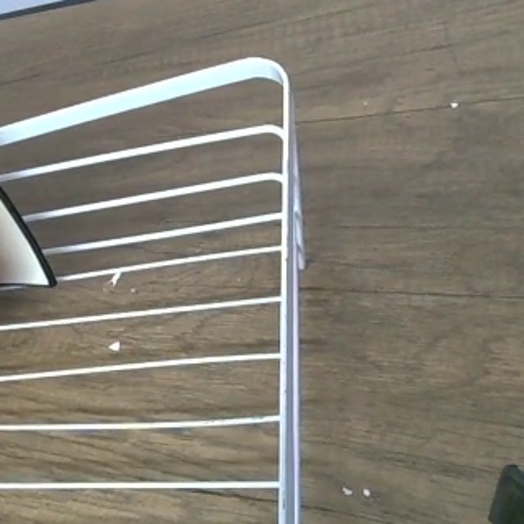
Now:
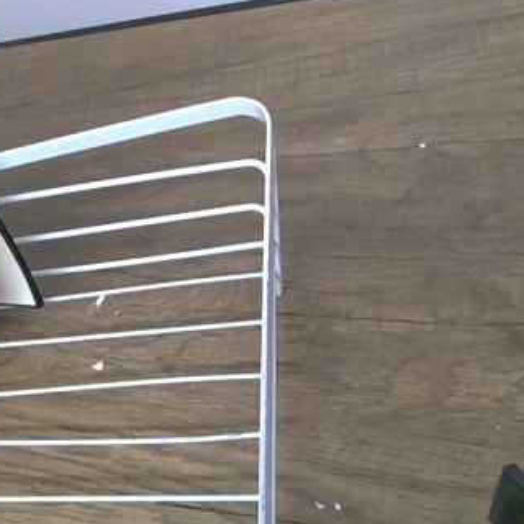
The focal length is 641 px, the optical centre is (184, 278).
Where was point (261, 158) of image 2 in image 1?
[279, 123]
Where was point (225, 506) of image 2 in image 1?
[247, 492]
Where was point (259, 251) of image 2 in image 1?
[278, 223]
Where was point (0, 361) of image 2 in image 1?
[15, 342]
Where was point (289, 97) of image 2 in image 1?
[310, 57]
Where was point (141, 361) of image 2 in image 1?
[159, 340]
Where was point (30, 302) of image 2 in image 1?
[42, 281]
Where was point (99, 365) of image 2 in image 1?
[115, 346]
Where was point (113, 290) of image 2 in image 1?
[129, 267]
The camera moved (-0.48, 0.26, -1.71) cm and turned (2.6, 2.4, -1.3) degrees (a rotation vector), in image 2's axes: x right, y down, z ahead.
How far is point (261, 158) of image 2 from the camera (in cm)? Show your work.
In image 1: (279, 123)
Lens distortion: small
Corrected for the turn = (279, 123) rotated by (-2.6, -2.4, 1.3) degrees = (254, 156)
Disparity in x = 254 − 261 = -7 px, too small to triangulate
Depth ≈ 43.0 cm
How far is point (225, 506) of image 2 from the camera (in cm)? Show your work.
In image 1: (247, 492)
Lens distortion: small
Corrected for the turn = (247, 492) rotated by (-2.6, -2.4, 1.3) degrees = (216, 525)
Disparity in y = 525 − 506 = 19 px
Pixels from centre = 525 − 278 = 247 px
Depth = (focal length × move down − pixels from centre × move ahead) ÷ disparity = (641 × 0.26 − 247 × (-1.71)) ÷ 19 = (166.66 − (-422.37)) ÷ 19 = 589.03 ÷ 19 = 31.0 cm
